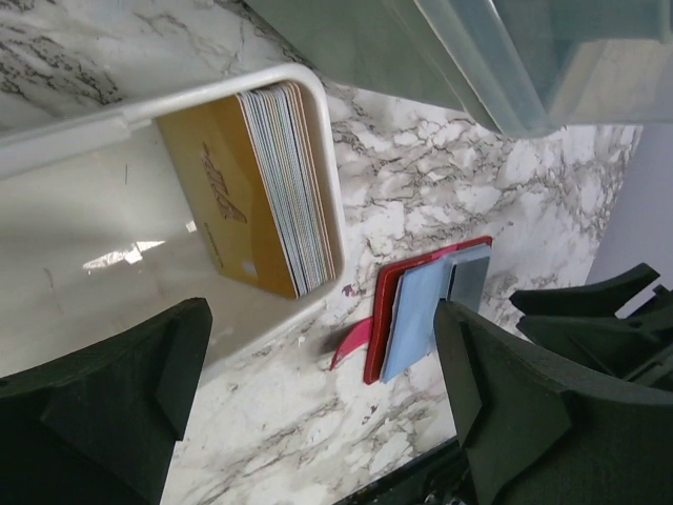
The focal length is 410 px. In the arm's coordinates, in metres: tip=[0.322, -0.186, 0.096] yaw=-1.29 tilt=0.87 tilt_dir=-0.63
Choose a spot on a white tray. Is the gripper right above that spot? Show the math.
White tray: pixel (101, 249)
Where the gripper would land: (253, 272)
Offset right in the picture ~ -0.049 m
Offset up in the picture ~ 0.013 m
Picture right, in the arm's axes = (cos(yaw), sin(yaw)) = (cos(-1.29), sin(-1.29)) = (0.277, -0.961)
Picture up, in the arm's axes = (-sin(yaw), cos(yaw)) = (0.961, 0.277)
Move = offset right * picture right + offset up * picture up = -0.049 * (0.277, -0.961) + 0.013 * (0.961, 0.277) = (-0.001, 0.051) m
New position = tip + move = (0.322, -0.186) + (-0.001, 0.051) = (0.321, -0.135) m
Length of the move = sqrt((-0.001)**2 + 0.051**2) = 0.051 m
Lined up (within 0.02 m)? 0.051 >= 0.02, so no
